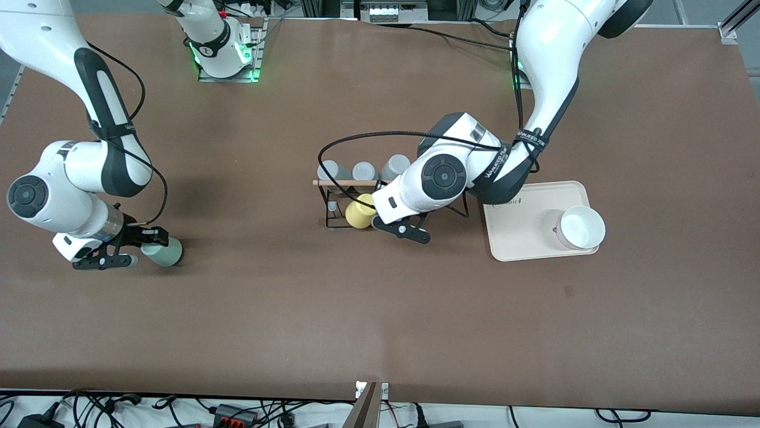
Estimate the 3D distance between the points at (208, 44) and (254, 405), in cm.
101.0
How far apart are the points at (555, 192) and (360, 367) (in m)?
0.739
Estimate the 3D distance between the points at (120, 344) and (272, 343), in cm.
39.4
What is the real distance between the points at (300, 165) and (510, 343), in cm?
77.1
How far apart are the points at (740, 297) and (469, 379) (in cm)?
76.8
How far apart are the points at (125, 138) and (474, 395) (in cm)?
94.9
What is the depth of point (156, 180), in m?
1.154
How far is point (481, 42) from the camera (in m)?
1.311
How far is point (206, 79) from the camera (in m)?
1.280
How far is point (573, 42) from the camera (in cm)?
59.4
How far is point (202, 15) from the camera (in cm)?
106.2
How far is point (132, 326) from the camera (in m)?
1.016
